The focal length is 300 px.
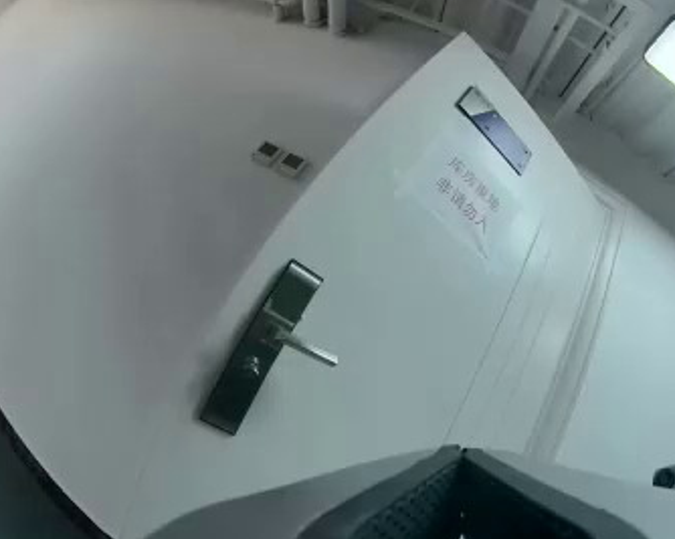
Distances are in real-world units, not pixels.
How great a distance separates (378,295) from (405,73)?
1087 millimetres

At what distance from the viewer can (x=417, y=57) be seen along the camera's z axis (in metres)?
1.249

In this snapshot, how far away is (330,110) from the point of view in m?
1.168

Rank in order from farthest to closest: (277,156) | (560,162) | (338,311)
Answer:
(277,156) > (560,162) > (338,311)

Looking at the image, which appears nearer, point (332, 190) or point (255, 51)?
point (332, 190)

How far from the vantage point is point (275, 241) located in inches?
23.67

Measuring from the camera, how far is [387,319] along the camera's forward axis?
0.632 metres

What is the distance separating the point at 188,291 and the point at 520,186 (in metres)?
1.053

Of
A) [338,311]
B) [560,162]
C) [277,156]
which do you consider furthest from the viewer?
[277,156]

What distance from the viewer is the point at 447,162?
0.708 m

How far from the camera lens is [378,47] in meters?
1.289

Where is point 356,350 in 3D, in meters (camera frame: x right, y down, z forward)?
(0.033, 0.161, 0.611)

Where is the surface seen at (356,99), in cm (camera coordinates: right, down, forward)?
(4.0, -67.0, 117.4)

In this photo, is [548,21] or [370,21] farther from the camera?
[370,21]

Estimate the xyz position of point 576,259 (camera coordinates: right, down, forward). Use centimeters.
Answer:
(77.2, -5.1, 79.5)

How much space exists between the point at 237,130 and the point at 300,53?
48.5cm

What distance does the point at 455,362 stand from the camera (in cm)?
65.7

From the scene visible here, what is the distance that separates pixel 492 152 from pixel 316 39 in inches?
43.48

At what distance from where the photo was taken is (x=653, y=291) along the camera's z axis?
2.430 feet

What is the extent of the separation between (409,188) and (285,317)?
381 mm

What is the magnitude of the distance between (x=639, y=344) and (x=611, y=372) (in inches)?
7.29

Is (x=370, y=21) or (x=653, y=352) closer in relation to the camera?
(x=653, y=352)

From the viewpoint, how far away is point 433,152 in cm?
70.0
